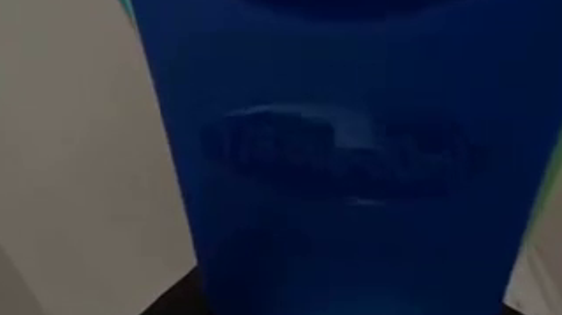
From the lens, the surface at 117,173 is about 13.2 cm away.
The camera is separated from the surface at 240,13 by 6.0 cm.
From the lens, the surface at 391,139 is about 6.2 cm away.
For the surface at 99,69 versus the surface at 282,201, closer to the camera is the surface at 282,201.
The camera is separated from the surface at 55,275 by 13.6 cm.
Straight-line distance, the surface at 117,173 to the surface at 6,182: 2.7 cm.
